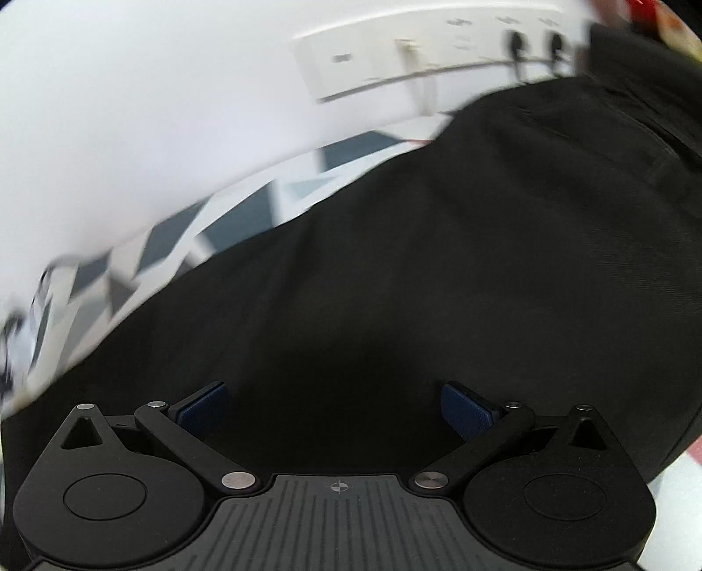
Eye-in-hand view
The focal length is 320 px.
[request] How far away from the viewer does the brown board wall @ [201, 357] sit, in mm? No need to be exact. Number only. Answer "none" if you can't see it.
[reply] none
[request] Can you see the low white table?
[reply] nope
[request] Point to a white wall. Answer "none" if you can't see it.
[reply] [131, 110]
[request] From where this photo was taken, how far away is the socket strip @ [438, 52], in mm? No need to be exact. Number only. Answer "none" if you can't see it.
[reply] 297
